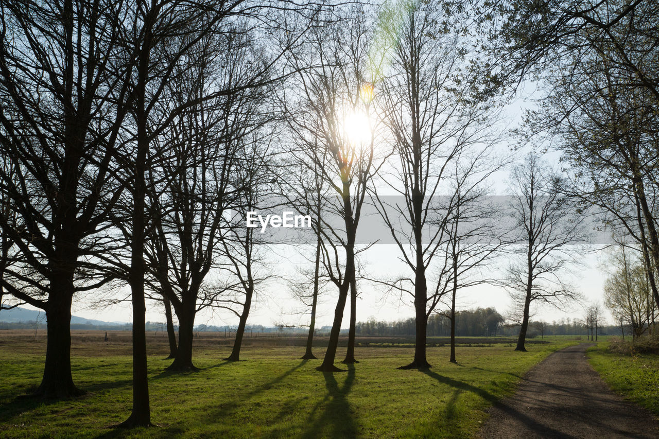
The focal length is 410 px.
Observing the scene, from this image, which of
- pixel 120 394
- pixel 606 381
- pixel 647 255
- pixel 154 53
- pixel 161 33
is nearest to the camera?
pixel 161 33

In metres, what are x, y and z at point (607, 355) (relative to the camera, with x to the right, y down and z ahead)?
(19.30, 9.43, 28.45)

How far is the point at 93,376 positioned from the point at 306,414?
11123 mm

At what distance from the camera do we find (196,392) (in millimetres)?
12555

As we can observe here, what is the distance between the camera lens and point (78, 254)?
817 cm

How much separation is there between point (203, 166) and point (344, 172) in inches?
448

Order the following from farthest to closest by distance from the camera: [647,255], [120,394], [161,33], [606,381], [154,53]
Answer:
[647,255] → [606,381] → [120,394] → [154,53] → [161,33]

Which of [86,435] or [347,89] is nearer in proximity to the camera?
[86,435]

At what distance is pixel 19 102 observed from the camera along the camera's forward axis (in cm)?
630

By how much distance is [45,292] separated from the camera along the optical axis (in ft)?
34.3

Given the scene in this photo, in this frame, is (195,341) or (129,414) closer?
(129,414)

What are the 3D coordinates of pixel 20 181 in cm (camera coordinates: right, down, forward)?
(-749, -91, 995)

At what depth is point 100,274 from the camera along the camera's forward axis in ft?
25.0

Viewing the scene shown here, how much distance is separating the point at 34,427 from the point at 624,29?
1427cm

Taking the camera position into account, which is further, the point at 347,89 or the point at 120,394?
the point at 347,89

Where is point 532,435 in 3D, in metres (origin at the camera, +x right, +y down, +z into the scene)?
(3.74, 3.98, 7.55)

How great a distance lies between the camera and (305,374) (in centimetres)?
1739

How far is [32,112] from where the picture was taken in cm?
658

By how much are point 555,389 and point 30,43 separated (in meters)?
16.8

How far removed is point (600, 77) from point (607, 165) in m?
2.62

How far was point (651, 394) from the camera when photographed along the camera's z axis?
36.3 feet

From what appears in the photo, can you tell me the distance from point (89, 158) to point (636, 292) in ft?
151

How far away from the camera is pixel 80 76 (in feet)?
25.7
